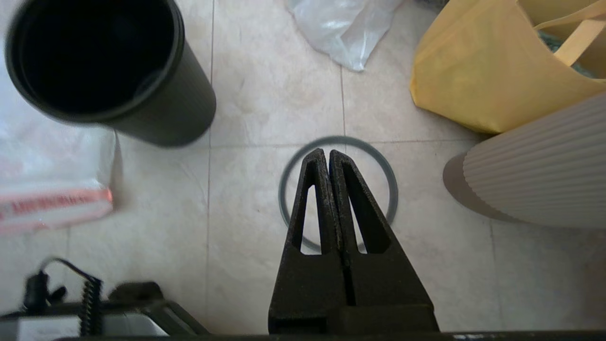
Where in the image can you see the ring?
[338,139]

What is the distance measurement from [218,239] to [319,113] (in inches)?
14.06

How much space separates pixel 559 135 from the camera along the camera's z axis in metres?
0.371

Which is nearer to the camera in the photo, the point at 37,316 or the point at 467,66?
the point at 37,316

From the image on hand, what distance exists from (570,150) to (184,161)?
67.1 cm

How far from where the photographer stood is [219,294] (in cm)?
63.7

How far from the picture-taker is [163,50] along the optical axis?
64.1 centimetres

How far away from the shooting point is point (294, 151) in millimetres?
685

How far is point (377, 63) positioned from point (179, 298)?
68.1 centimetres

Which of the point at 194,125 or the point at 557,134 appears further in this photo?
the point at 194,125

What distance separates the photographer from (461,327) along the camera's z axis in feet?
2.046

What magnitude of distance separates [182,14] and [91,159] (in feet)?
1.332

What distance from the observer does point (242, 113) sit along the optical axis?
2.289 feet

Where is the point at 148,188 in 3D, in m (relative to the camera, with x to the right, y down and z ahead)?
(-0.343, 0.040, 0.674)

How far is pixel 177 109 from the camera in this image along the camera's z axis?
516 mm

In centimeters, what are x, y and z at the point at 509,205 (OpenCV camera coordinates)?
(35.1, 5.8, 50.9)

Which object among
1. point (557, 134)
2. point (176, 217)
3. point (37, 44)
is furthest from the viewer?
point (176, 217)

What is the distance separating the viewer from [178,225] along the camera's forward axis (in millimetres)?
661
